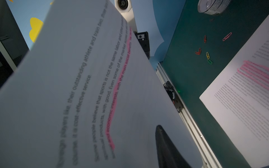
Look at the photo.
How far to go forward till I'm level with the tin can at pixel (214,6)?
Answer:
Around 12.7in to go.
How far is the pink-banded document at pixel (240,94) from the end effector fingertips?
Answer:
The gap is 13.9in.
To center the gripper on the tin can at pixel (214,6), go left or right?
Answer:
I'm going with right.
